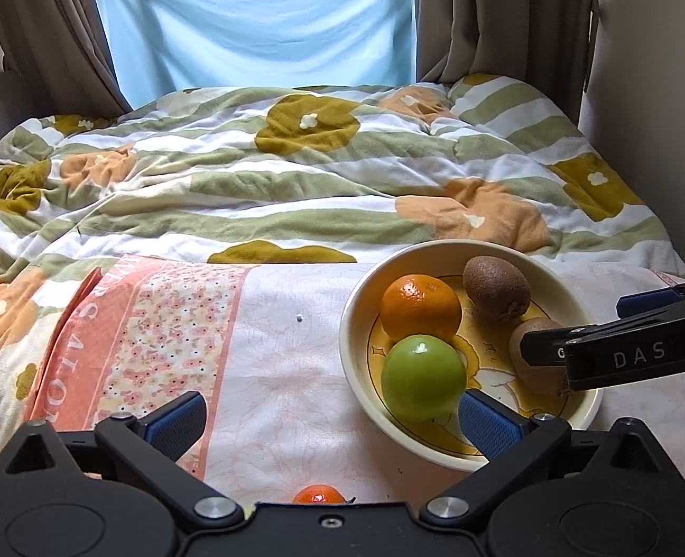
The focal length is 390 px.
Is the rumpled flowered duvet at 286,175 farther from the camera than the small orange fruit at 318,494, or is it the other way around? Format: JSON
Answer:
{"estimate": "rumpled flowered duvet"}
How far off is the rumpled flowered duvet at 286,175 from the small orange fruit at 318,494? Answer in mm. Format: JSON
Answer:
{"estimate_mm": 688}
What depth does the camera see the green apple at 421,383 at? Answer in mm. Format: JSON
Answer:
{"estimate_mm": 225}
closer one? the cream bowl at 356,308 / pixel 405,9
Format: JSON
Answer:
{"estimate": "cream bowl at 356,308"}
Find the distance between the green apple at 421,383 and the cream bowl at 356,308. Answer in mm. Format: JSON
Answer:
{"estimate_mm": 84}
